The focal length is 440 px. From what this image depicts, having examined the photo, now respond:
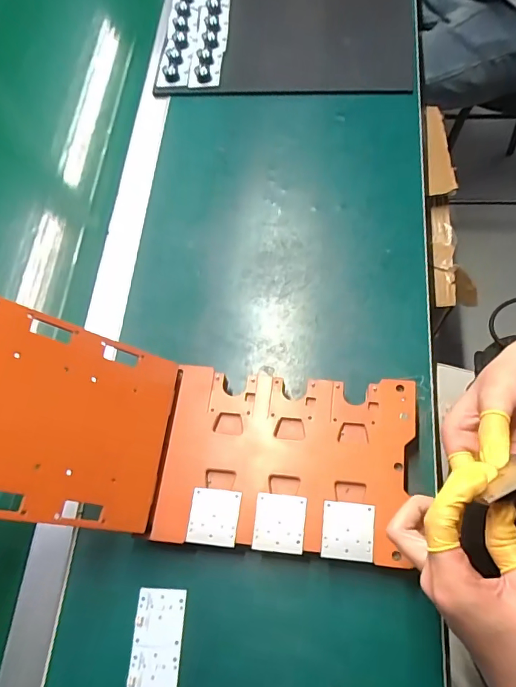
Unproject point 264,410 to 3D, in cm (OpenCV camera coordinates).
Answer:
(0.8, 6.7, 42.6)

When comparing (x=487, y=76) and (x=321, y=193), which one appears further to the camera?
(x=487, y=76)

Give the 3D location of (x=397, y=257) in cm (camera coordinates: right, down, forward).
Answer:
(16.4, -9.8, 51.7)

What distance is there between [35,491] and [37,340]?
11.7 cm

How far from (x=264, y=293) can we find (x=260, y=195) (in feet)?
0.46

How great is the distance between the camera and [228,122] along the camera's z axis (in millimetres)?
627

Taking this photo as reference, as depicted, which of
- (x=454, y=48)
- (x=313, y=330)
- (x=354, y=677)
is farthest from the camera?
(x=454, y=48)

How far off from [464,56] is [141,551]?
3.238 feet

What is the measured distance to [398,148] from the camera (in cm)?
58.4

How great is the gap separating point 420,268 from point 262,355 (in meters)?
0.20

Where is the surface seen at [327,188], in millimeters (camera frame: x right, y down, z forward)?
(89, -192, 572)

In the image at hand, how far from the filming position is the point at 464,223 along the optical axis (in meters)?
1.36

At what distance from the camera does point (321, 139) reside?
60.0 centimetres

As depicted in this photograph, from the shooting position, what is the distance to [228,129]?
2.044 feet

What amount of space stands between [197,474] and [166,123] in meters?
0.49

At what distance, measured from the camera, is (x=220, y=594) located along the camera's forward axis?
38.6 cm

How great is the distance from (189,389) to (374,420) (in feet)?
0.60

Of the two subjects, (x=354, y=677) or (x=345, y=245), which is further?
(x=345, y=245)

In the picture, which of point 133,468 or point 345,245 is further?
point 345,245

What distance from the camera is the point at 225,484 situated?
399 mm

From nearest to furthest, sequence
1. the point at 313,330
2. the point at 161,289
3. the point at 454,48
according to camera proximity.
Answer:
1. the point at 313,330
2. the point at 161,289
3. the point at 454,48

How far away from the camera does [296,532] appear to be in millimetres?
372

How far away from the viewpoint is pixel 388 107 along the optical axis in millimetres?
603
